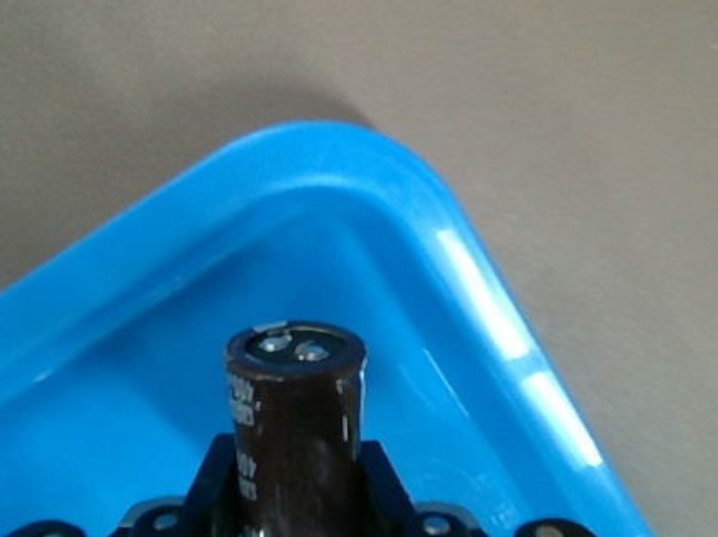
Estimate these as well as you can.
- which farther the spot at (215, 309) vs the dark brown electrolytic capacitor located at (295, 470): spot at (215, 309)
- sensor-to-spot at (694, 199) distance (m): 0.176
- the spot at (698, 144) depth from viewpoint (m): 0.172
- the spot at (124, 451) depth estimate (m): 0.174
